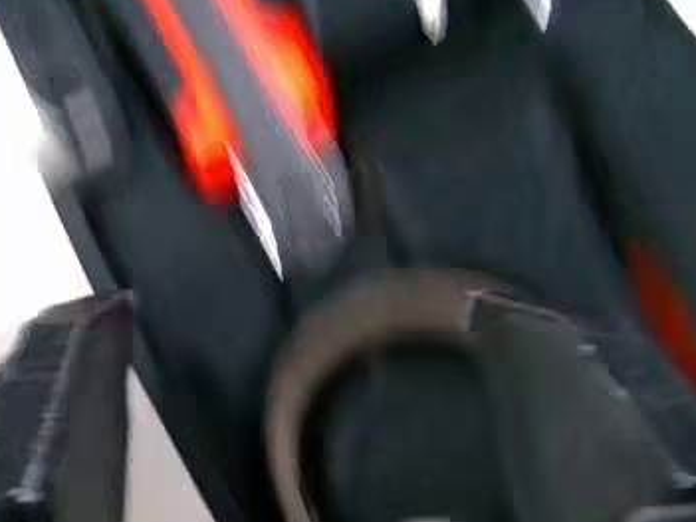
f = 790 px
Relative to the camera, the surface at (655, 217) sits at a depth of 12.9 centimeters.
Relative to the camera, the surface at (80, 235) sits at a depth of 13.3 centimeters.
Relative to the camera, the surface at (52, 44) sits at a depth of 13.6 centimeters.
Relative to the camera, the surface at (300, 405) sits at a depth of 12.0 centimeters.
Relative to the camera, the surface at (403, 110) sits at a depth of 13.6 centimeters.
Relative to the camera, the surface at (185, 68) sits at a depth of 13.0 centimeters.
